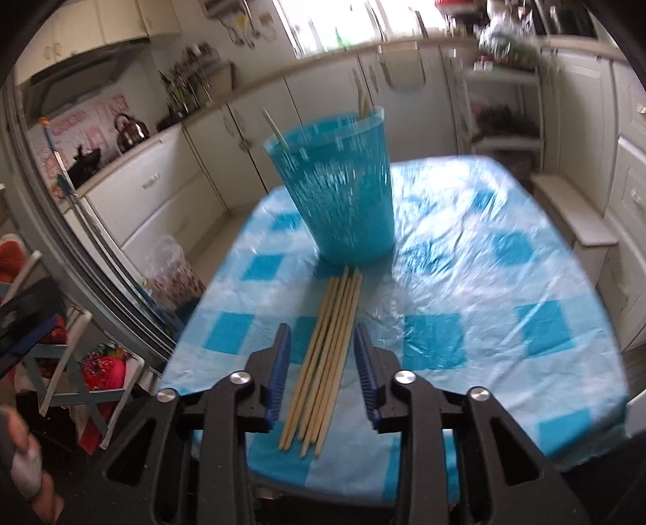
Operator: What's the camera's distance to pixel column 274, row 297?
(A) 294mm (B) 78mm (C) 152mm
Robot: A
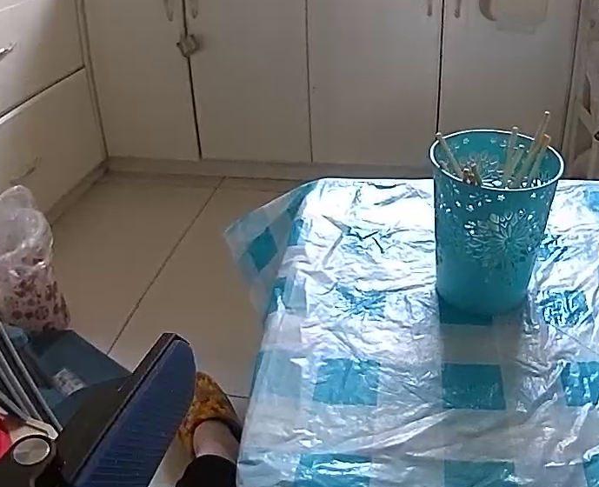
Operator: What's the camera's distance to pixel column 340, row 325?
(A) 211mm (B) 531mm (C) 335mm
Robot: B
